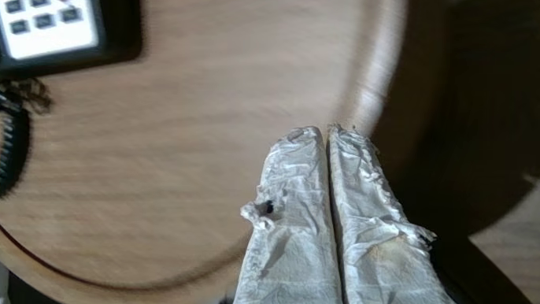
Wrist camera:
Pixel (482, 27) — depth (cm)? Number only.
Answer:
77.7
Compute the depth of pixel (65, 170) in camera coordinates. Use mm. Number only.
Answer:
361
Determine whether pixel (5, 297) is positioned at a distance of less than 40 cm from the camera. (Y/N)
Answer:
N
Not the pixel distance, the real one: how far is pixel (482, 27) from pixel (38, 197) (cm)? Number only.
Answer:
67.7
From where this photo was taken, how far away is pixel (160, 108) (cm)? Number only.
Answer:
31.9
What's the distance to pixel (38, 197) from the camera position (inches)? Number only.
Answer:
14.8
